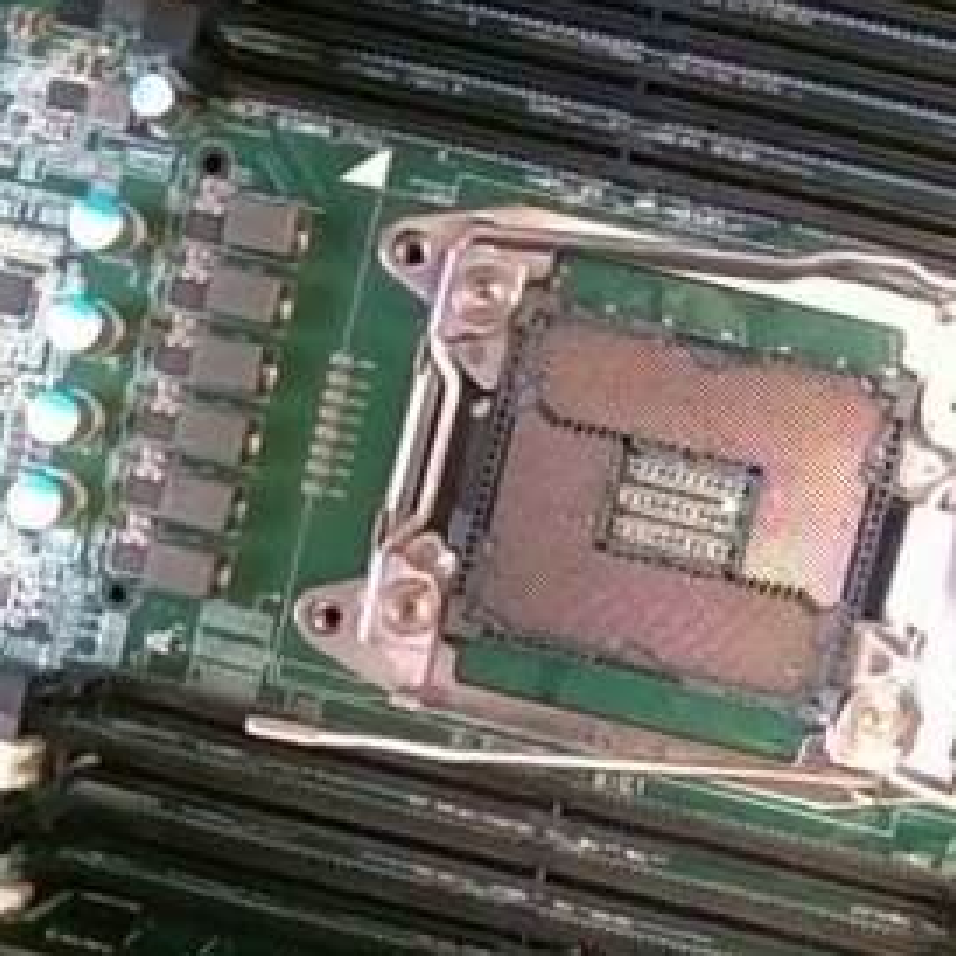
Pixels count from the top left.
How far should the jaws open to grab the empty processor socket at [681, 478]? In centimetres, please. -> 6.1
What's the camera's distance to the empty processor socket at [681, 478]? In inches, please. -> 8.0
